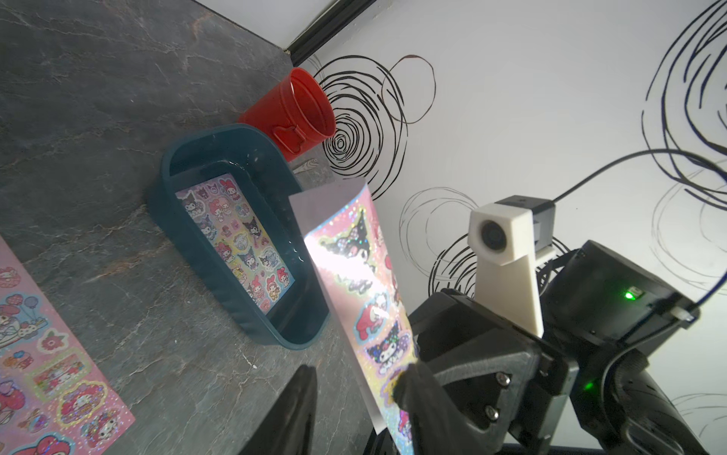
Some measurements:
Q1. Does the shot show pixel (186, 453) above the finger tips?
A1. no

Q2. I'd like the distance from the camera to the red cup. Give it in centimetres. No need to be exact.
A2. 33 centimetres

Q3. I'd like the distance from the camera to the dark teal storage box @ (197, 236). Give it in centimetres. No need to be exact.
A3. 22 centimetres

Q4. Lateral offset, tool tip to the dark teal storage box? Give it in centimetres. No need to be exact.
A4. 14 centimetres to the left

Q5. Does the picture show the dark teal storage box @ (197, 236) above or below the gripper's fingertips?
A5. above

